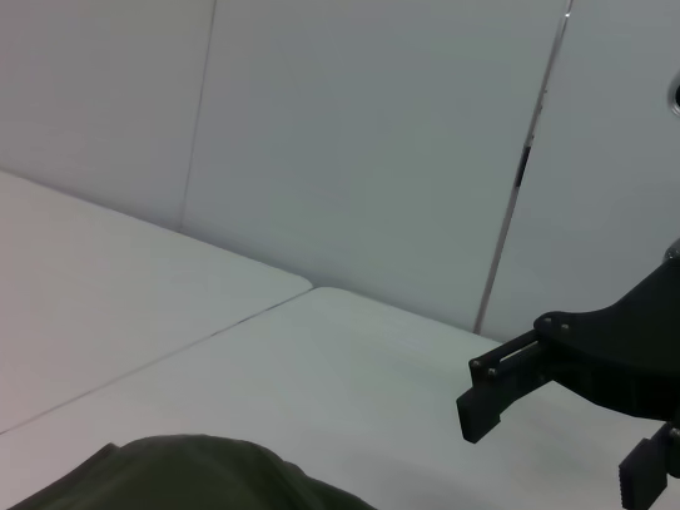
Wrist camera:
- the spot at pixel x=281, y=110 camera range (cm): 81.0
- the spot at pixel x=263, y=466 depth value (cm): 44.1
- the spot at pixel x=468, y=414 camera range (cm): 33.3
- lens-to-spot at pixel x=269, y=340 distance (cm): 64.5
- the spot at pixel x=433, y=120 distance from lens (cm): 75.0
- the spot at pixel x=222, y=343 z-depth (cm): 61.6
